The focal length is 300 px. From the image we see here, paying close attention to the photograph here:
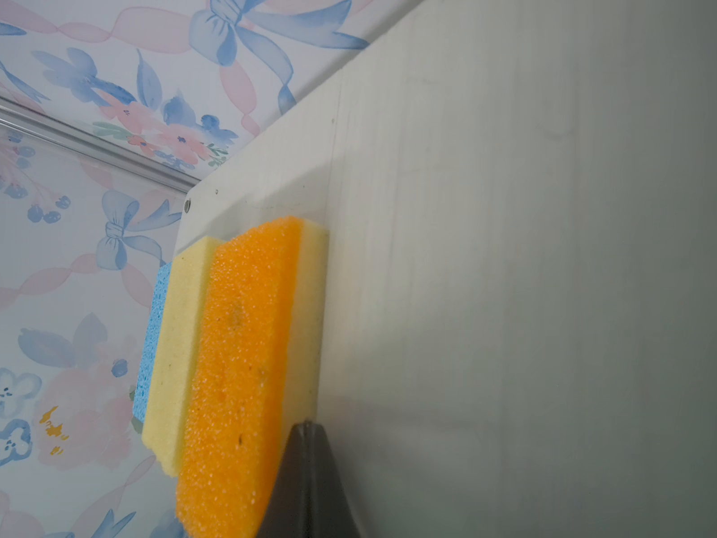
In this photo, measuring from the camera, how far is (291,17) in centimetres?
27.6

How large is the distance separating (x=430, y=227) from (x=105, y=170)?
663 millimetres

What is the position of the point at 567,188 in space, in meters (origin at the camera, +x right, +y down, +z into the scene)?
(0.043, -0.016, 0.072)

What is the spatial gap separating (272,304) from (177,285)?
4.79 inches

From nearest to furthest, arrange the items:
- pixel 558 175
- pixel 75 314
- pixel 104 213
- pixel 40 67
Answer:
1. pixel 558 175
2. pixel 40 67
3. pixel 75 314
4. pixel 104 213

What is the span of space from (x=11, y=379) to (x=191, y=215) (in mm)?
455

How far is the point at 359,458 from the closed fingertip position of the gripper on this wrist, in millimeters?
17

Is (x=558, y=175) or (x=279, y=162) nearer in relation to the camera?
(x=558, y=175)

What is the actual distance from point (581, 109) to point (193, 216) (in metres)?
0.269

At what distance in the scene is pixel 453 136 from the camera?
9.4 centimetres

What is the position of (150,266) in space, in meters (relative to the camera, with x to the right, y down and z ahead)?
(-0.420, -0.004, 0.547)

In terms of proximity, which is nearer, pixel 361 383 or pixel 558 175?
pixel 558 175

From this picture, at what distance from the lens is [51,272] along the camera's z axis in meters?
0.430

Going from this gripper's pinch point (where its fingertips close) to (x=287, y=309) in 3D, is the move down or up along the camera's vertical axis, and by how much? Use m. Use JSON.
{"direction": "up", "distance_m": 0.037}

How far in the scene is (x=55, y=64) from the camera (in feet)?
1.066

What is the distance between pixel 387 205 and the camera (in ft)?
0.347

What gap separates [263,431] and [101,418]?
608 millimetres

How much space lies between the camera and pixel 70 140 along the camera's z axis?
441 mm

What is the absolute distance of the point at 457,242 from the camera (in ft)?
0.282

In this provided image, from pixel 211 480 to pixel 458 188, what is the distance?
12.7cm

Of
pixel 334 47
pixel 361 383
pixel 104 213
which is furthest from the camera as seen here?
pixel 104 213

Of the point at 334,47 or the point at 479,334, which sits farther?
the point at 334,47

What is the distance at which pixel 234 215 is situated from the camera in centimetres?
19.4

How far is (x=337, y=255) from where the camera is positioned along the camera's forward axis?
0.117m

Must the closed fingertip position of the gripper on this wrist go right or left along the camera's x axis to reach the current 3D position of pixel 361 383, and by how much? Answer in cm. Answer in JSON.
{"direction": "right", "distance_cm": 1.8}

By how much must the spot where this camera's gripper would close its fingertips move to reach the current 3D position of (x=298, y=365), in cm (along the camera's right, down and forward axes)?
(-0.4, -1.9, 1.1)

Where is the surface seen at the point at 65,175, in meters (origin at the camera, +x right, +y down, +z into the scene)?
(-0.516, -0.155, 0.452)
